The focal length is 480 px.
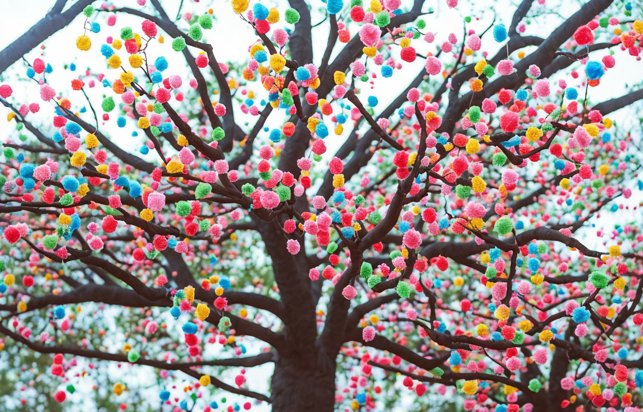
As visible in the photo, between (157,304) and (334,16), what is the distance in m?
3.88

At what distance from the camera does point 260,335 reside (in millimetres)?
5516

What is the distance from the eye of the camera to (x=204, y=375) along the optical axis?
5.71m

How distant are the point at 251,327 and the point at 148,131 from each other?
8.10 ft

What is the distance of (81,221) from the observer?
865 cm

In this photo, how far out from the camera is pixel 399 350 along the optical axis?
5703mm

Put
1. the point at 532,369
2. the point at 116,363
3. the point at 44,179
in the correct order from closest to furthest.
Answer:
the point at 44,179 → the point at 532,369 → the point at 116,363

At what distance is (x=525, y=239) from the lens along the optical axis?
4793mm

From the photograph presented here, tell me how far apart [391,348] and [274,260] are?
1760 mm

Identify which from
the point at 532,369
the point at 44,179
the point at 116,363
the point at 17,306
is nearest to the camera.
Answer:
the point at 44,179

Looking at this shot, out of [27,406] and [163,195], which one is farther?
[27,406]

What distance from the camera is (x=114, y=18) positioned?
17.9 feet

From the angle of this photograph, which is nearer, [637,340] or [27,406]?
[637,340]

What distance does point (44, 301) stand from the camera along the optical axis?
5.50 meters

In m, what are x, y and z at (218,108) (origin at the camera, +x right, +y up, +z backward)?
(-1.08, 1.02, -5.06)

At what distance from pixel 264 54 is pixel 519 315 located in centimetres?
444

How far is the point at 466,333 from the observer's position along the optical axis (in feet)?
20.0

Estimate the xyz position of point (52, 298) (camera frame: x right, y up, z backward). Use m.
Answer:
(-3.06, -1.06, -5.50)

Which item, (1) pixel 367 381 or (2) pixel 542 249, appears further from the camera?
(1) pixel 367 381

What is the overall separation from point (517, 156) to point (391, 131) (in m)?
3.20

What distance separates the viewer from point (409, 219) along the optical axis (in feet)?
16.2

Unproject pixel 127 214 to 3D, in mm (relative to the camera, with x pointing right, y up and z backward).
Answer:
(-1588, -69, -3943)

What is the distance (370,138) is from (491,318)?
9.17ft
